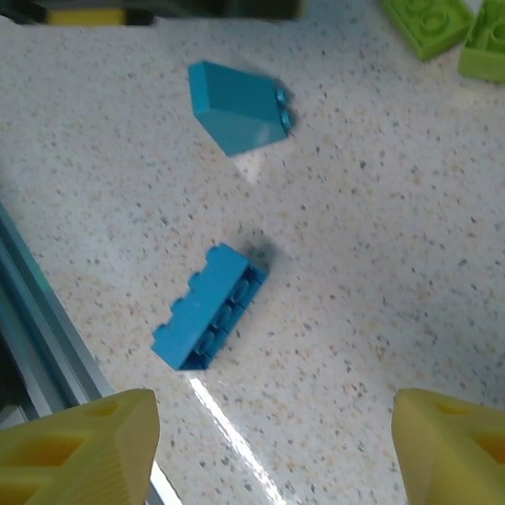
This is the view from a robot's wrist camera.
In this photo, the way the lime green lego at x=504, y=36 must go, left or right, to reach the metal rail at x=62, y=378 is left.
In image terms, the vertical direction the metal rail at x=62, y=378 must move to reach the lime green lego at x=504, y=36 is up.
